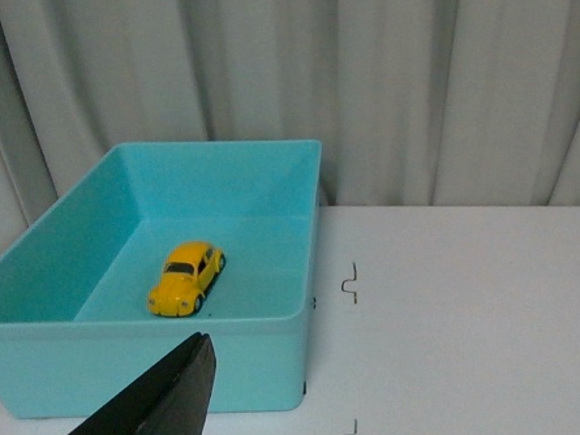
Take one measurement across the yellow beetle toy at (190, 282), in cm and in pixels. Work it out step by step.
Real size ≈ 4.4 cm
Endpoints: (164, 270), (207, 291)
Apparent size = √((207 - 164)² + (291 - 270)²) = 48 px
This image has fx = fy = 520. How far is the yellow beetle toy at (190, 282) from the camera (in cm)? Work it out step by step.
Depth = focal length × real size / apparent size = 520 × 4.4 / 48 = 47.7 cm
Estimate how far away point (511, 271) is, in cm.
56.4
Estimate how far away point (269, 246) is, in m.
0.59
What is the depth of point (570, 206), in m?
0.68
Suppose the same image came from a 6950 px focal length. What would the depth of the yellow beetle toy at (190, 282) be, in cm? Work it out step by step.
Depth = focal length × real size / apparent size = 6950 × 4.4 / 48 = 637.1 cm
